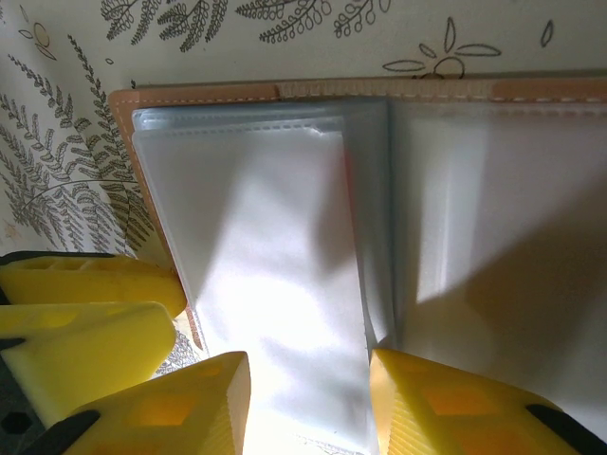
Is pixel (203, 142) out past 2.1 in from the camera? yes
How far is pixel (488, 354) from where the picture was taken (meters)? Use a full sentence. Pixel (488, 354) is at a depth of 0.085 m.
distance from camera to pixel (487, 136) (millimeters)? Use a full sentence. Seen from the camera, pixel (487, 136) lies at a depth of 64 mm.
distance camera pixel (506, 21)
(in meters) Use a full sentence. From the lens, pixel (506, 21) is about 0.058 m away.
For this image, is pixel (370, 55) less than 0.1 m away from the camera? yes
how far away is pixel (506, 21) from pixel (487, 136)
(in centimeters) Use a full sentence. The distance of pixel (487, 136) from pixel (506, 21) is about 1.8 cm.
